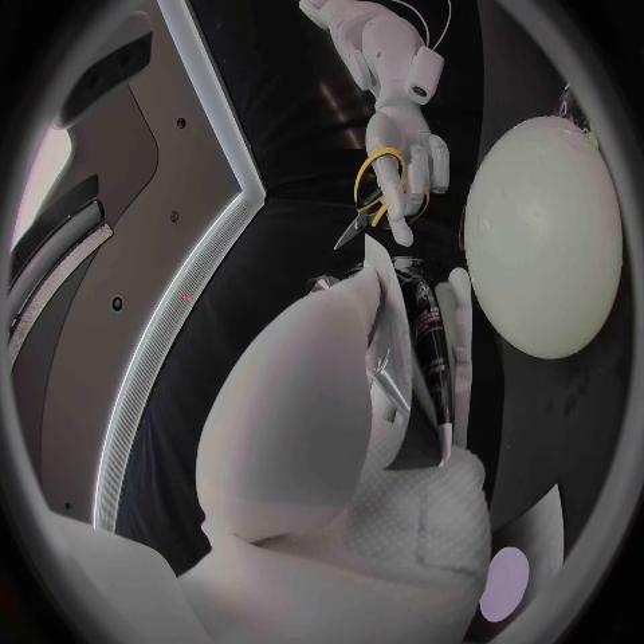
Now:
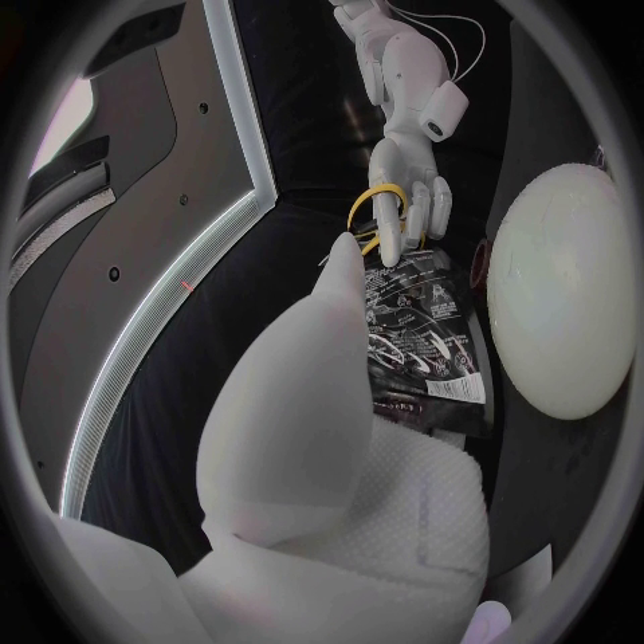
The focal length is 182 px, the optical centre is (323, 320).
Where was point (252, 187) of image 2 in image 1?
[240, 189]
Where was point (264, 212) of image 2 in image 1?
[255, 212]
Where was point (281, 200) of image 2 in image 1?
[269, 197]
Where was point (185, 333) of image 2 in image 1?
[194, 345]
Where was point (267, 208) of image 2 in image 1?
[257, 207]
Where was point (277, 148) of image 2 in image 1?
[259, 146]
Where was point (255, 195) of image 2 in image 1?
[244, 197]
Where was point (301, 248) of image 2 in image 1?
[295, 240]
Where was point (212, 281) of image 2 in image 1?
[213, 289]
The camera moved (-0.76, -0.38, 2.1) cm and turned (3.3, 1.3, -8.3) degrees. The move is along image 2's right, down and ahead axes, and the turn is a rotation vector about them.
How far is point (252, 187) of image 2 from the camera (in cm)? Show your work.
Match in image 1: (240, 189)
Lens distortion: too large to triangulate
Depth by eye ≈ 122.5 cm
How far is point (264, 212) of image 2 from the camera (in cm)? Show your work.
Match in image 1: (255, 212)
Lens distortion: too large to triangulate
Depth by eye ≈ 139.2 cm
